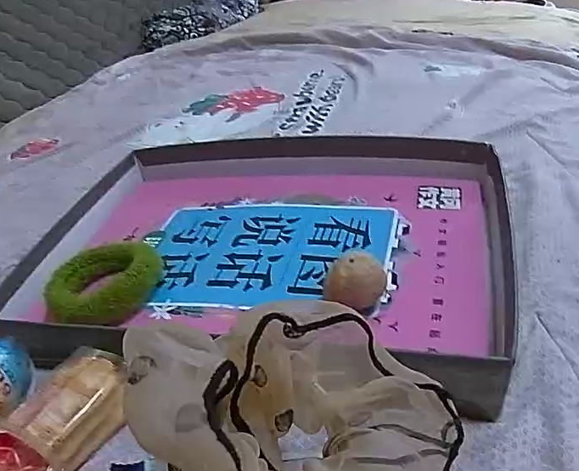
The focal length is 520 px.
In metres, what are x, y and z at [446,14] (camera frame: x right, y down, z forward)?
(0.367, -0.542, 1.123)

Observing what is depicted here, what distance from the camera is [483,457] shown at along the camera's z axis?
185mm

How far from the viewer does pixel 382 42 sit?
0.770 m

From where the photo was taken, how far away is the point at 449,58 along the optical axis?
2.190 ft

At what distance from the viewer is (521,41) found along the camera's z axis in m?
0.793

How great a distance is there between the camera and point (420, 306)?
0.267 m

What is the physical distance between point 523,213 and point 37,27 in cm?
103.8

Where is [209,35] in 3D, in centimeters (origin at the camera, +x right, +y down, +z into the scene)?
(-18.6, -51.8, 124.9)

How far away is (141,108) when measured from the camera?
0.657 meters

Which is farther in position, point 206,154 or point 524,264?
point 206,154

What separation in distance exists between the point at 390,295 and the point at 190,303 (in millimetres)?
114

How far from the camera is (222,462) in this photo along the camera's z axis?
9.8 centimetres

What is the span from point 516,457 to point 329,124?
1.258 ft

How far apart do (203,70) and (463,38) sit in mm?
390

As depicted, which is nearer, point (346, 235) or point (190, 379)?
point (190, 379)

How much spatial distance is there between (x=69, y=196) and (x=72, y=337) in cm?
24.8

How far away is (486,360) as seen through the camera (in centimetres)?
19.2

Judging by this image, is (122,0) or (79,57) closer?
(79,57)

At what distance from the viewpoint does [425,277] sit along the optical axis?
0.941 feet

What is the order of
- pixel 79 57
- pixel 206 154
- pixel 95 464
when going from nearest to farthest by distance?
pixel 95 464 < pixel 206 154 < pixel 79 57

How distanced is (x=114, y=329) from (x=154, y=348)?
0.430 ft

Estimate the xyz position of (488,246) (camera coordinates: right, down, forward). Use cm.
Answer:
(12.1, 0.1, 30.4)

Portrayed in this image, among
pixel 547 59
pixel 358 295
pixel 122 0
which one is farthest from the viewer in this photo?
pixel 122 0
